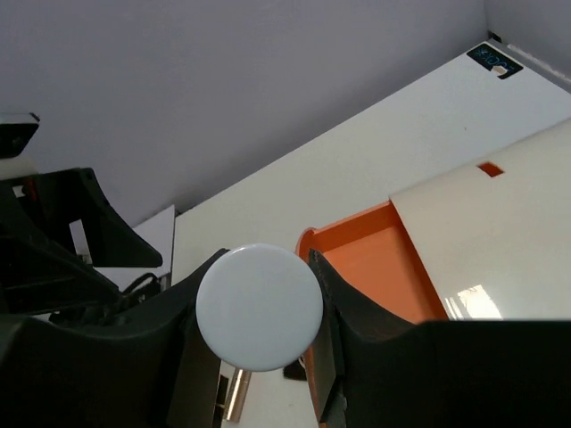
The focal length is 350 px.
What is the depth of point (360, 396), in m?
0.061
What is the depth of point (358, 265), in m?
0.275
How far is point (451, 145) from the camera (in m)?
0.519
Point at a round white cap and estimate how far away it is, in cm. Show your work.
Pixel: (259, 299)
Edge pixels: (259, 243), (259, 370)
Apparent span = 370 - 243 = 127 px
Actual span ~ 3.1 cm
Distance = focal length * actual span / apparent span = 350 * 3.1 / 127 = 8.5 cm
